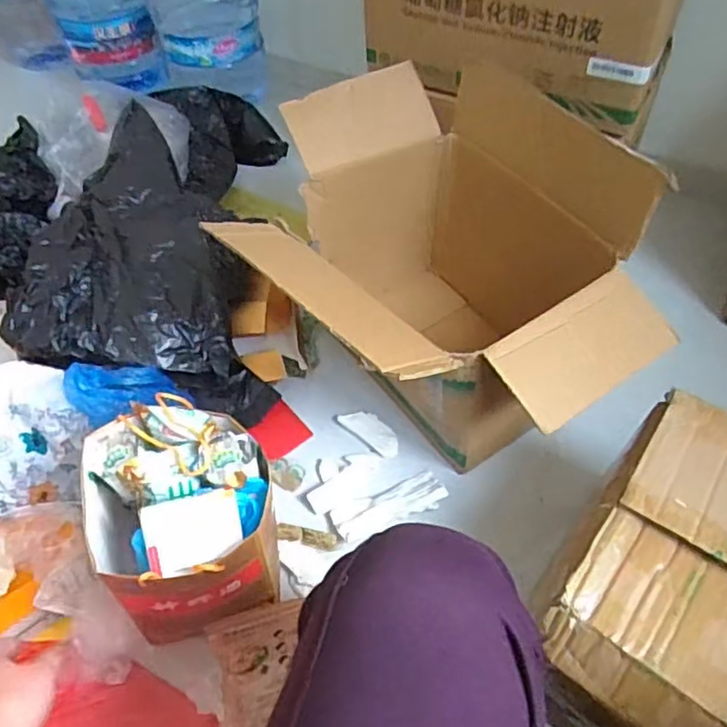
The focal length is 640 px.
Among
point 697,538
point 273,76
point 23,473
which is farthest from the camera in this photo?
point 273,76

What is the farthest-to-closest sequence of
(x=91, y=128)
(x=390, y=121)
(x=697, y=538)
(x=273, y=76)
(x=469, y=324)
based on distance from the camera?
(x=273, y=76) > (x=91, y=128) > (x=469, y=324) > (x=390, y=121) > (x=697, y=538)

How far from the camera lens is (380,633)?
35.4 cm

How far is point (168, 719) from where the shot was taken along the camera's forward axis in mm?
733

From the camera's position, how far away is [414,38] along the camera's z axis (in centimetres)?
109.9

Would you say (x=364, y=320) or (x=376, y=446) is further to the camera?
(x=376, y=446)

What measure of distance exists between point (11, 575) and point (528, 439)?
750mm

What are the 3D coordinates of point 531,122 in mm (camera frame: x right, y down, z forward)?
(251, -361, 952)

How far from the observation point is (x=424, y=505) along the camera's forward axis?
912 millimetres

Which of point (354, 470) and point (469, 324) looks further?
point (469, 324)

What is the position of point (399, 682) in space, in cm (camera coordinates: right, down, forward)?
(2.0, 17.3, 34.4)

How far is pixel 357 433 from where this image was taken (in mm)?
1023

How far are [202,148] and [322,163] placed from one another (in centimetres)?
58.6

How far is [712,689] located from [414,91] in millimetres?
900

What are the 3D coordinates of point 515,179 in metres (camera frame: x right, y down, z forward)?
(0.241, -0.292, 1.009)

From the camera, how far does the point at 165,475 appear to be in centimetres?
68.9

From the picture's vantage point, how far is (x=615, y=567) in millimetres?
619

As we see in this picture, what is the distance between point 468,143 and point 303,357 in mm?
455

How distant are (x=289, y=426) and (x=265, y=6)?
4.217 feet

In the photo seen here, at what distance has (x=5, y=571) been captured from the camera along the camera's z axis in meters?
0.852

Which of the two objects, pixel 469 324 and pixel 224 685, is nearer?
pixel 224 685

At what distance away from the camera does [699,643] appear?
57.2 centimetres

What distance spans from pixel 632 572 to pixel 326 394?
59.3cm
